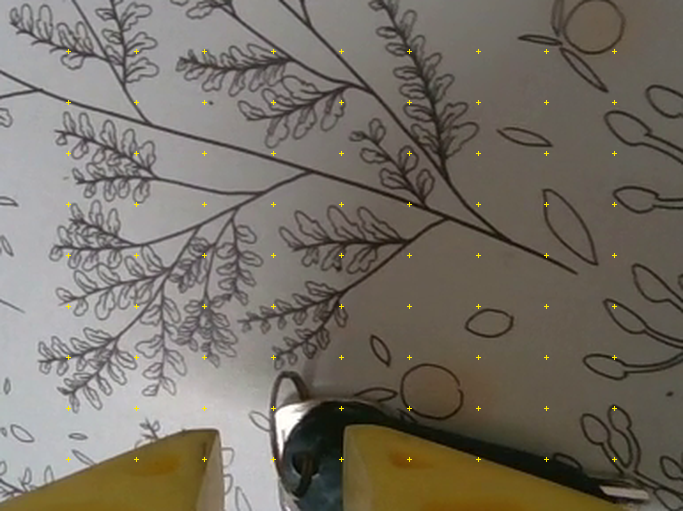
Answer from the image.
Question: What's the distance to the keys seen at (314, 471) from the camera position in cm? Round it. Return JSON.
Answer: {"value_cm": 11}

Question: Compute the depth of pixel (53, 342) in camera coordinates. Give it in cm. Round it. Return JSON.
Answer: {"value_cm": 12}

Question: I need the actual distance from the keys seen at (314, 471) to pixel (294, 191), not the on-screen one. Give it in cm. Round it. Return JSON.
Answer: {"value_cm": 4}

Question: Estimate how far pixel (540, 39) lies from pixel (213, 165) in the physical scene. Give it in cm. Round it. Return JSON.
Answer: {"value_cm": 5}

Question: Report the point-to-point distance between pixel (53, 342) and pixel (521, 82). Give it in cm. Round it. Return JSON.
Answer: {"value_cm": 9}

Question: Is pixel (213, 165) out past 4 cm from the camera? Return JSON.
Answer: {"value": true}

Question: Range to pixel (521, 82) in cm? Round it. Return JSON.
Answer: {"value_cm": 9}

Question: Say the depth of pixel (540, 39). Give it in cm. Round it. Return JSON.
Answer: {"value_cm": 9}

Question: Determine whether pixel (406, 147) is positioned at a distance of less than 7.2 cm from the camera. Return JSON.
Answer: {"value": false}

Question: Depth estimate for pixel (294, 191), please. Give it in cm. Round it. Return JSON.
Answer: {"value_cm": 10}

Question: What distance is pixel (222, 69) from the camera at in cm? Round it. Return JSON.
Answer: {"value_cm": 10}

